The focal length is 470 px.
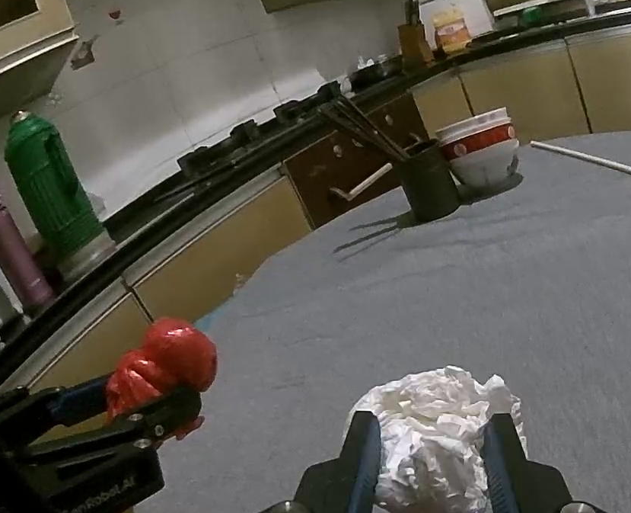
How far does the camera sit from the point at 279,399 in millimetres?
440

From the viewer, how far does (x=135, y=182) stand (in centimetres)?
135.0

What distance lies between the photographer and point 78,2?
119.2cm

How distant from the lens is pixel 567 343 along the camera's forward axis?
31.2cm

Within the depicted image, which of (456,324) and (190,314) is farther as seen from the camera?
(190,314)

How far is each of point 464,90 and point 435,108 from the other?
224 mm

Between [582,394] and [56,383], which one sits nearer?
[582,394]

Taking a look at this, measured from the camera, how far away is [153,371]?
0.718ft

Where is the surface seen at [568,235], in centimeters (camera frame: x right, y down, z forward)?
(26.7, -2.6, 44.6)

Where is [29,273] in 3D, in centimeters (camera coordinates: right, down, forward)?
(-49.8, 1.5, 69.4)

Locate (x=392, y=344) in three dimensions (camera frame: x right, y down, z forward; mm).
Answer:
(71, 83, 431)

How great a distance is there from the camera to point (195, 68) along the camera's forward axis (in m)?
1.509

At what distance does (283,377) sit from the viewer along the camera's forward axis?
1.549ft

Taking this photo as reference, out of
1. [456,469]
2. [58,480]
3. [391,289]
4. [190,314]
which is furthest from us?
[190,314]

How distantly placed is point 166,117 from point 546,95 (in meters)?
1.279

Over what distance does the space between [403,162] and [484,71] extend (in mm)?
1139

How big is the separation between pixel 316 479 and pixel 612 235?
17.37 inches

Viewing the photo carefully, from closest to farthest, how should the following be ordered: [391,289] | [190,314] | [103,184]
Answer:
[391,289] < [190,314] < [103,184]

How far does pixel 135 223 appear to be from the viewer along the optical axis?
1.181 m

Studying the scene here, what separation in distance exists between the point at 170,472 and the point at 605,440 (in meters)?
0.389

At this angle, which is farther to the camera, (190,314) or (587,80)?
(587,80)

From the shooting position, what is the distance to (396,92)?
4.259 ft

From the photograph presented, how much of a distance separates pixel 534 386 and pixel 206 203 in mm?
701
